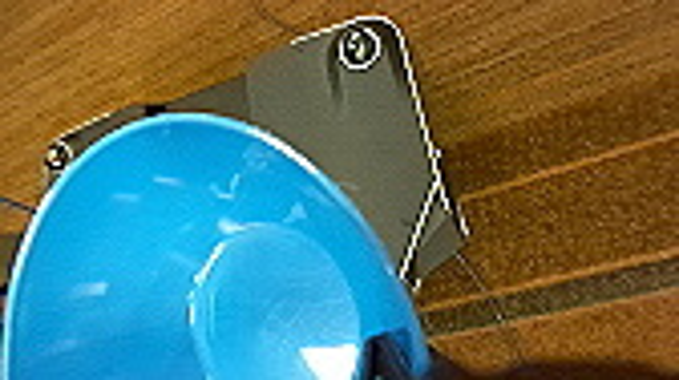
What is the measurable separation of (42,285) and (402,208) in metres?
0.338

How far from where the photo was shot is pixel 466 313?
0.660 meters

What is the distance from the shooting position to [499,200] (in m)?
0.657

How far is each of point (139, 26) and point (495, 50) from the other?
2.858 ft

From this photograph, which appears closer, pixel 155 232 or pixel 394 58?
pixel 155 232

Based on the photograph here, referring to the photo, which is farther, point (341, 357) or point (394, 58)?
point (394, 58)

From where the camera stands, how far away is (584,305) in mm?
610

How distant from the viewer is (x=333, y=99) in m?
0.479

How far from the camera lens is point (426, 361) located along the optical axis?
9.8 cm

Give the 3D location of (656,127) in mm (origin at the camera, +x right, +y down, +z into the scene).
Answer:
(523, -103, 599)

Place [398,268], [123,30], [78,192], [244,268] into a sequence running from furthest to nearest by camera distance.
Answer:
[123,30] > [398,268] > [244,268] > [78,192]

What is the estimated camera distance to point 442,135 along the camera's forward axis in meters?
0.694

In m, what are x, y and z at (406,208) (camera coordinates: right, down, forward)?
(0.078, 0.021, 0.423)

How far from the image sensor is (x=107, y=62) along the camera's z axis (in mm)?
983

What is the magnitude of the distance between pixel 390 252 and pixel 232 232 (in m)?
0.267

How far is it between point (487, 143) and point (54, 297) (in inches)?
26.07

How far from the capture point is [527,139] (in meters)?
0.652

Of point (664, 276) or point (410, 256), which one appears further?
point (664, 276)

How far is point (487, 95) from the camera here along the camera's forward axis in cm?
67.6

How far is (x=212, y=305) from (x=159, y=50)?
93.8cm

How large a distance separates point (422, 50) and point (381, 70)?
30.2 cm

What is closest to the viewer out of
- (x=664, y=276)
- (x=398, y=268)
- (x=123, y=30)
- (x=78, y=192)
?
(x=78, y=192)

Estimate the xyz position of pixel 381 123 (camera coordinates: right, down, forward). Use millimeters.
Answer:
(54, -83, 453)
